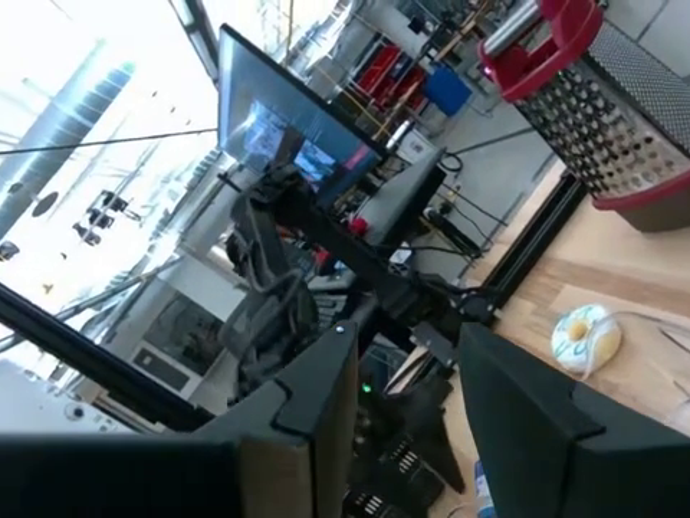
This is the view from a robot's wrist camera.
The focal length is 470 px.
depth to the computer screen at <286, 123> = 1.169 m
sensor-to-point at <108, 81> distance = 3.918 m
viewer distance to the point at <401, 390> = 0.826 m
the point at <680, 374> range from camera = 0.414 m
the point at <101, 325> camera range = 4.637 m
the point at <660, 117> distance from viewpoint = 0.451 m
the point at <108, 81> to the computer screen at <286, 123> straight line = 3.480 m
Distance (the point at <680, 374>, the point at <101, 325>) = 5.039 m
